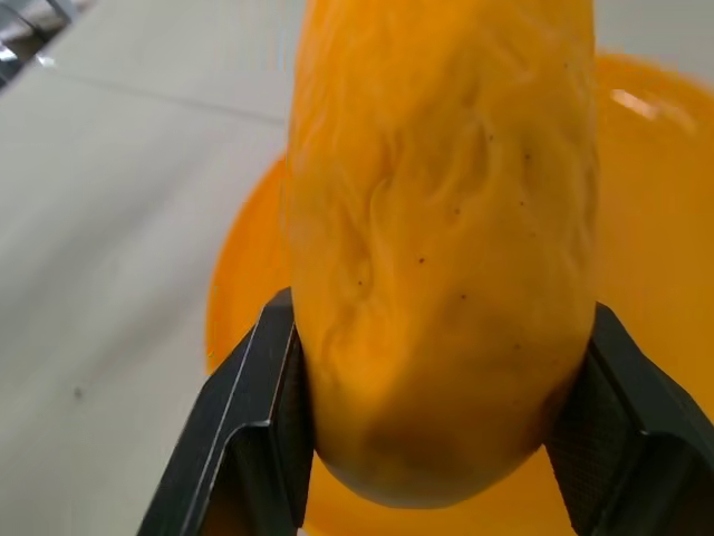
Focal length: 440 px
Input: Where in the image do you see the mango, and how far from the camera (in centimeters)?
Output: [441, 247], 5.6 cm
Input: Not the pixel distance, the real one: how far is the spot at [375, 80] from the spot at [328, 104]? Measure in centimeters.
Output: 0.8
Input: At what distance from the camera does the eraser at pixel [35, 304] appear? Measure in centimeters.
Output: not in view
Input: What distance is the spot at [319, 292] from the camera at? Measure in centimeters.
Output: 6.3
